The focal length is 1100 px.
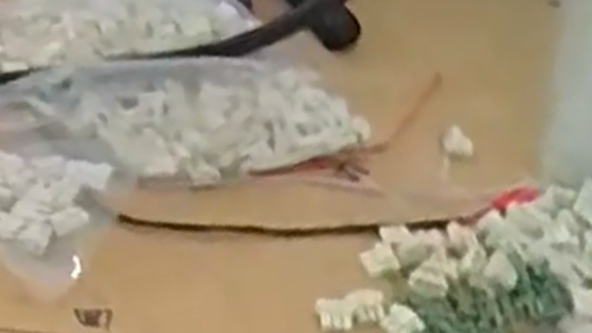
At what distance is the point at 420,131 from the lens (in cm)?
68.2

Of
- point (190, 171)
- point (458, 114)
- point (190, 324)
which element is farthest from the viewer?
point (458, 114)

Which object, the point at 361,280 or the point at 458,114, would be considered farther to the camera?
the point at 458,114

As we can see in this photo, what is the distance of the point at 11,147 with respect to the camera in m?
0.569

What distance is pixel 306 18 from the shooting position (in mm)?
695

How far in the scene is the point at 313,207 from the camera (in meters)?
0.609

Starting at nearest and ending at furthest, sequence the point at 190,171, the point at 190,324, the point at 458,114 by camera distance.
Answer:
the point at 190,324, the point at 190,171, the point at 458,114

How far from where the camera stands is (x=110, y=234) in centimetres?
56.3

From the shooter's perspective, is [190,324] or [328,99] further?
[328,99]

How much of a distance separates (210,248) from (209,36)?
0.168m

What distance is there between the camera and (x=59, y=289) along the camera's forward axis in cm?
52.1

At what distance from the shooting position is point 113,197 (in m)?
0.573

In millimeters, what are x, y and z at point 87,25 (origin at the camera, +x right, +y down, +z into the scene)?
(-126, -86, 662)

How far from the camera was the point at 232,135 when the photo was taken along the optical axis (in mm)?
627

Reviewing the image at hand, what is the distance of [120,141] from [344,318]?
16.0 centimetres

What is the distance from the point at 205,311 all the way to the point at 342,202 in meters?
0.116

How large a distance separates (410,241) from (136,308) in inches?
6.18

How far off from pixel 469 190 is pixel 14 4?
294 mm

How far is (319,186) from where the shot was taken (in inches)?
24.52

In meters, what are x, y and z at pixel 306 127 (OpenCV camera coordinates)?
(0.006, -0.023, 0.648)

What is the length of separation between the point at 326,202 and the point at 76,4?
19.3 cm

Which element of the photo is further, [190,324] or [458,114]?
[458,114]

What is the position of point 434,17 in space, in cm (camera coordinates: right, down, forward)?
(12.2, -13.2, 101.0)
